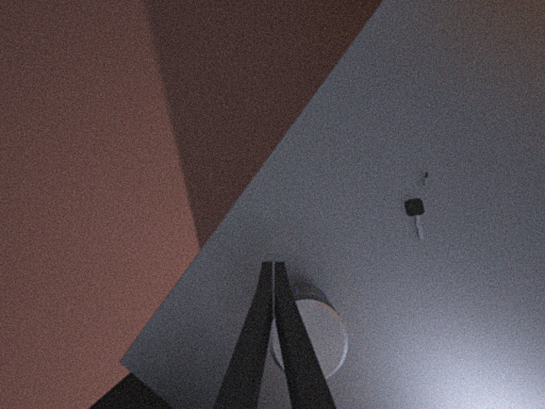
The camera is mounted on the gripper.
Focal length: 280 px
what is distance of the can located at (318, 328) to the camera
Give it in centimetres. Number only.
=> 26.1
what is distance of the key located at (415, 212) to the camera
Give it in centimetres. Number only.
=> 37.3
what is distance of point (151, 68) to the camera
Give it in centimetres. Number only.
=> 133.3
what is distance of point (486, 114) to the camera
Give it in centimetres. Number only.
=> 38.7
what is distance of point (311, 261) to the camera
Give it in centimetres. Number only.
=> 37.5
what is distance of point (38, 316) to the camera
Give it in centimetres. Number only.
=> 122.3
